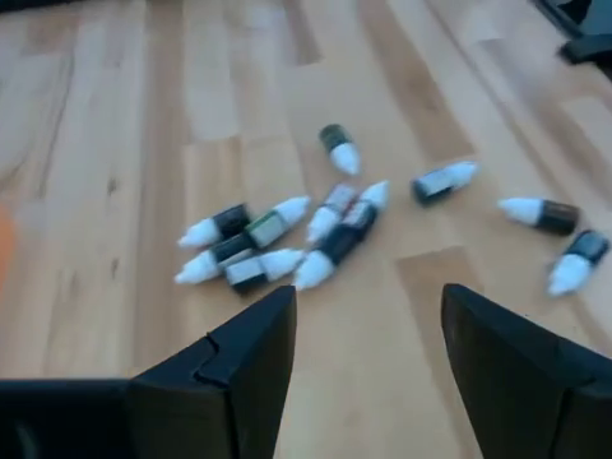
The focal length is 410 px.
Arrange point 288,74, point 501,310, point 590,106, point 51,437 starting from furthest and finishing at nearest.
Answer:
point 288,74 → point 590,106 → point 501,310 → point 51,437

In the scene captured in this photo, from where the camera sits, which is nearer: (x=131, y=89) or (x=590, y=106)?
(x=590, y=106)

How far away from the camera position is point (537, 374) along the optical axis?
61mm

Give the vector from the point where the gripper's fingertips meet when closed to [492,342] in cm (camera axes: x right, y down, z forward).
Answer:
(1.7, 0.1, -3.3)

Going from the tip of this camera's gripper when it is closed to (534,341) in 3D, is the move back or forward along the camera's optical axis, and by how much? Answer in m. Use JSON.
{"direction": "back", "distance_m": 0.039}

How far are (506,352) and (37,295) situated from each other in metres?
0.298

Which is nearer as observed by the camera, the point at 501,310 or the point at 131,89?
the point at 501,310

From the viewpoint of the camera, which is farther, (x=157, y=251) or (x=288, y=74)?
(x=288, y=74)

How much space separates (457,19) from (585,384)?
0.446 metres

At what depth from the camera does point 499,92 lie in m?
0.344

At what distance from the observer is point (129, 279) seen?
27.8 cm

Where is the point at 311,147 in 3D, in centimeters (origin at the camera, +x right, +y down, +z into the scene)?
(0.5, -6.5, 33.1)

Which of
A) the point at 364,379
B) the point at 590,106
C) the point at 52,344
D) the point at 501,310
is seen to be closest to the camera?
the point at 501,310

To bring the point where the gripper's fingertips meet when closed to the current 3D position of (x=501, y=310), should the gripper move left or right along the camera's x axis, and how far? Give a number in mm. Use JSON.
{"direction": "right", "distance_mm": 24}

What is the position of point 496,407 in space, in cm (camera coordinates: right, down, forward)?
(3.6, 3.3, 7.4)

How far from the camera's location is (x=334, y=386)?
8.77 inches

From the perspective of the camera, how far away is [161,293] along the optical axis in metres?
0.270

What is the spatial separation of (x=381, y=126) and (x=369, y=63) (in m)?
0.089

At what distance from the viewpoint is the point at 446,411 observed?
0.682ft

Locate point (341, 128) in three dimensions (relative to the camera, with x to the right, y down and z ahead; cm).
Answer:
(2.8, -7.8, 31.8)

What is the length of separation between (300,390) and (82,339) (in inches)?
5.45

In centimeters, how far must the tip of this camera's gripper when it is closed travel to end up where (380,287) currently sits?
14.9

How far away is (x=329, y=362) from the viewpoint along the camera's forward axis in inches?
9.09

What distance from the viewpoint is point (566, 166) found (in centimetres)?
29.0

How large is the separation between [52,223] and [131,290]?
95 mm

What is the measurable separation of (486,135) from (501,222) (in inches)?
3.33

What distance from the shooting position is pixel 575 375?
0.057 meters
